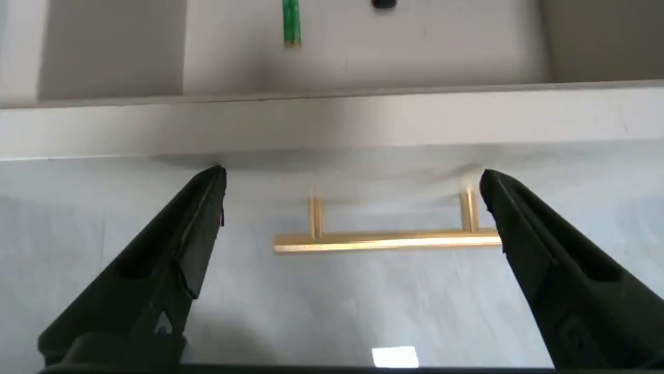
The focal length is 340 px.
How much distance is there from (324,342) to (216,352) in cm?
8.8

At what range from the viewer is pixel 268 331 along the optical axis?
10.88 inches

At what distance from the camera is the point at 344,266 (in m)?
0.288

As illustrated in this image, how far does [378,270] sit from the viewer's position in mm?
288

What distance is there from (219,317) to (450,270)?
0.197 m

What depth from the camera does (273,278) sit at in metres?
0.285

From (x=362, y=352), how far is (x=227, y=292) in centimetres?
12.1

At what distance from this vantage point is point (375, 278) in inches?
11.31

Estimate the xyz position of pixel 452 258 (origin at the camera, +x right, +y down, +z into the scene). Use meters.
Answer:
(0.103, 0.059, 0.287)

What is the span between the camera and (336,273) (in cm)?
28.9

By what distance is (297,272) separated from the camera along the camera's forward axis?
0.287 metres

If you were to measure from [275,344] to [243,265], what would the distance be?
69 millimetres

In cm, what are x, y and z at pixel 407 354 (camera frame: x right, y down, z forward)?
(6.2, 13.5, 27.5)

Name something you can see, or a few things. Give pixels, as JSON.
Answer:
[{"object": "gold handle", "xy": [386, 241]}]

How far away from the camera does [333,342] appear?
275 mm
